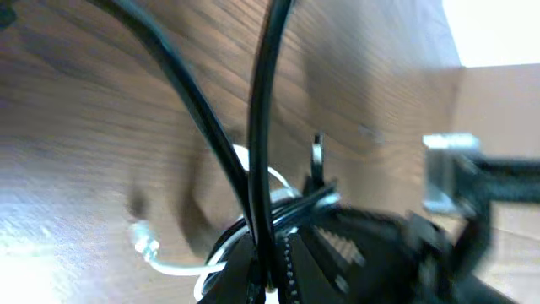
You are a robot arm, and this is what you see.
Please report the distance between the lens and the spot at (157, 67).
0.154 metres
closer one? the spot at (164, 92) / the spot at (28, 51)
the spot at (28, 51)
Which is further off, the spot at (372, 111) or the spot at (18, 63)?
the spot at (372, 111)
